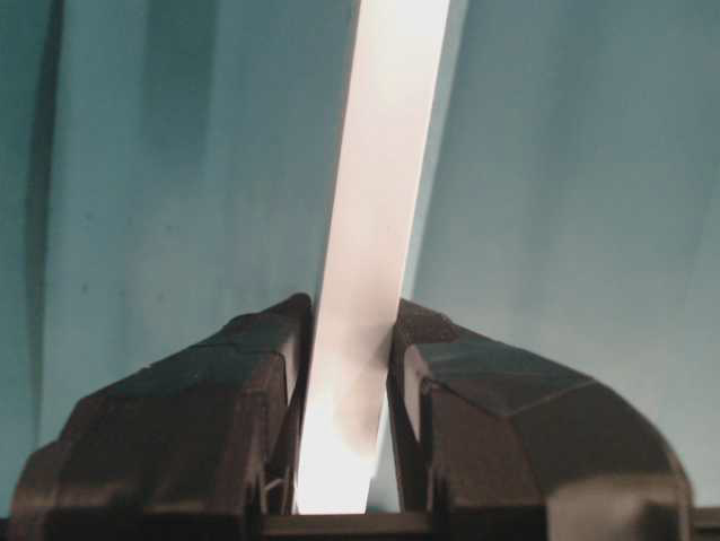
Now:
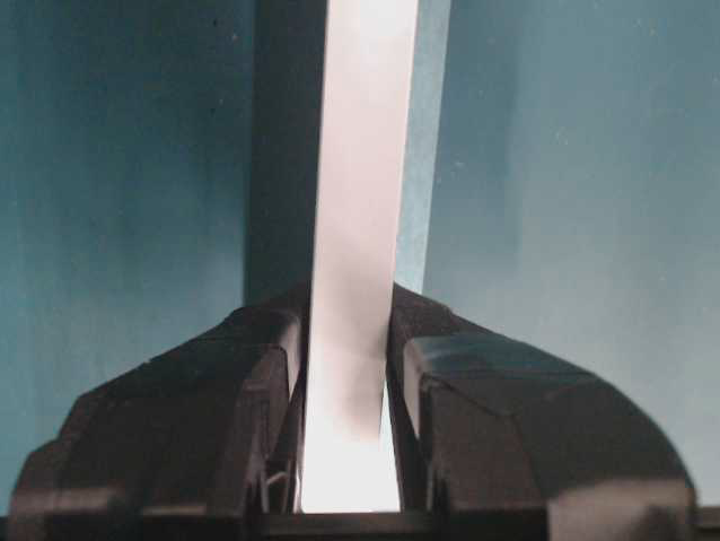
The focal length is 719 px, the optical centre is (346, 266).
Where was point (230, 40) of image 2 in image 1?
hidden
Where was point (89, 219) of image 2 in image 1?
[278, 171]
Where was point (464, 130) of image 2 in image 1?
[454, 147]
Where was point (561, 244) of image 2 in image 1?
[495, 205]
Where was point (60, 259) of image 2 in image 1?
[261, 188]
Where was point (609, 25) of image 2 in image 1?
[522, 107]
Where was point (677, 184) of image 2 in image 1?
[550, 181]
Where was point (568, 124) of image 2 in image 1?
[501, 149]
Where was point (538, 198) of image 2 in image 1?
[486, 182]
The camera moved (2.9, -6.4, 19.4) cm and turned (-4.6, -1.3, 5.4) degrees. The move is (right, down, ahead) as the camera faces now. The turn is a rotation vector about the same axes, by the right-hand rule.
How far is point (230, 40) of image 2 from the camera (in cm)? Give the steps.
In image 1: hidden, so can't triangulate
Estimated depth: about 16.1 cm
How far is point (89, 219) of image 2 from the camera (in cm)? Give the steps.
In image 1: (278, 171)
Lens distortion: small
Without the rotation = (278, 171) rotated by (4.6, 1.3, -5.4) degrees = (282, 118)
Shift in x = 282 - 89 = 193 px
Pixels from centre = 282 - 346 = -64 px
Depth = (focal length * move right - pixels from centre * move ahead) / shift = (719 * 2.9 - (-64) * 19.4) / 193 = (2085.1 - (-1241.6)) / 193 = 3326.7 / 193 = 17.2 cm
